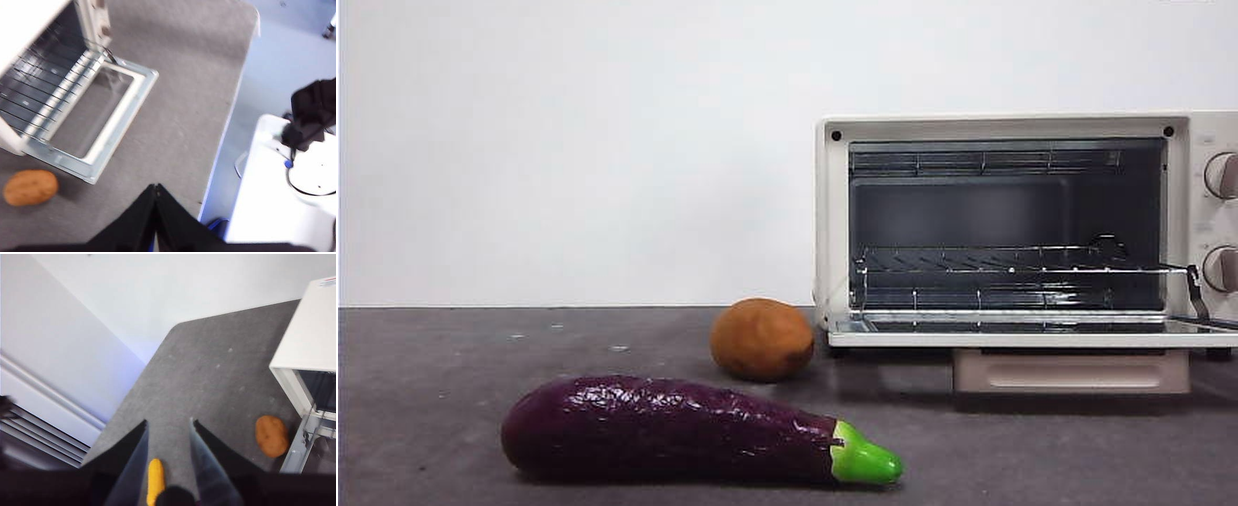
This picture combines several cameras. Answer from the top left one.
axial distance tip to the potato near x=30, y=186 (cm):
31.0
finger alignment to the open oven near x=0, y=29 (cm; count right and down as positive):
(-25.1, -8.8)
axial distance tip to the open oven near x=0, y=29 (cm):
35.6
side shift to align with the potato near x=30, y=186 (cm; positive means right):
-22.4
